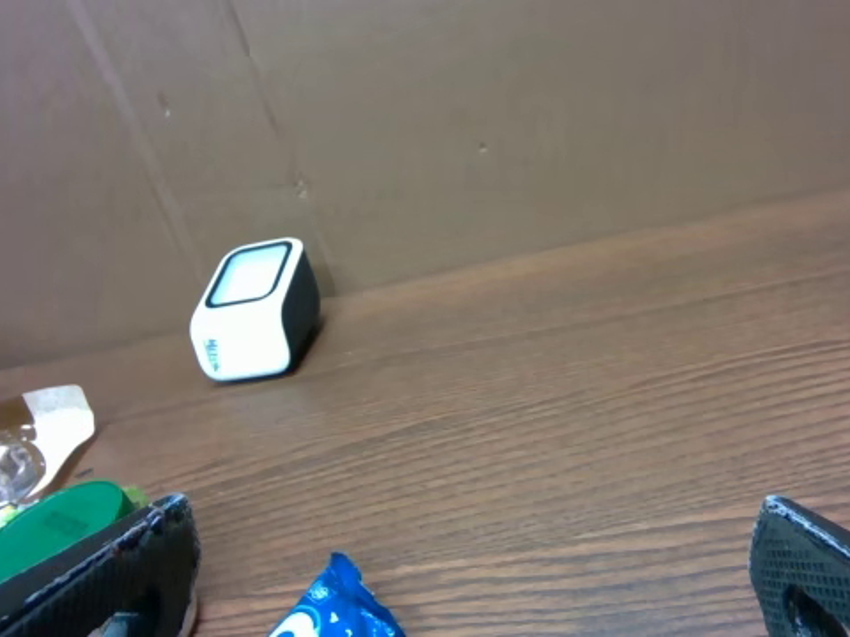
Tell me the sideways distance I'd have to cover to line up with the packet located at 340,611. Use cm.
Left 5.7 centimetres
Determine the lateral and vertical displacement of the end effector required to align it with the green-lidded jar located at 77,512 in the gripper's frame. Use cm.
Left 18.8 centimetres, down 12.5 centimetres
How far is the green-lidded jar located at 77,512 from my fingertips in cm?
26.2 centimetres
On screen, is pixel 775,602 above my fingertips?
No
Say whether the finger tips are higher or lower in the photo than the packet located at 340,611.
Higher
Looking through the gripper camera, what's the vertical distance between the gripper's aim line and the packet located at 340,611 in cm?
Down 14.7 centimetres
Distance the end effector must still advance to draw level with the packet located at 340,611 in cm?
9.9 centimetres
